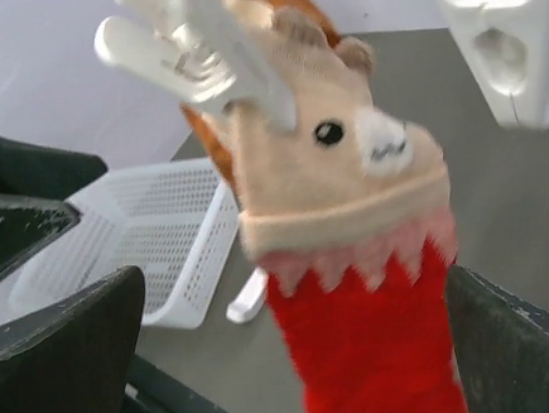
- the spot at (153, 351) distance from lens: 28.5 inches
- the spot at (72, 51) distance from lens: 35.8 inches
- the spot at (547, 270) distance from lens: 20.1 inches
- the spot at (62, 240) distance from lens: 33.8 inches
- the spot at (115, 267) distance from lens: 34.1 inches
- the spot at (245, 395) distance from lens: 23.8 inches
